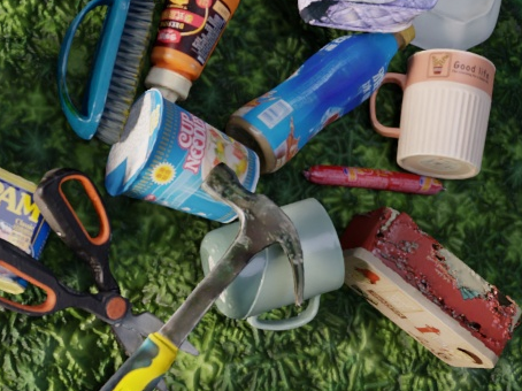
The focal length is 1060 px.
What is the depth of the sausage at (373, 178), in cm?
101.2
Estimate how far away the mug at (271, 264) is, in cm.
92.1
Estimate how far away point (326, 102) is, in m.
0.96
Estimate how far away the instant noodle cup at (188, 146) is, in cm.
91.4
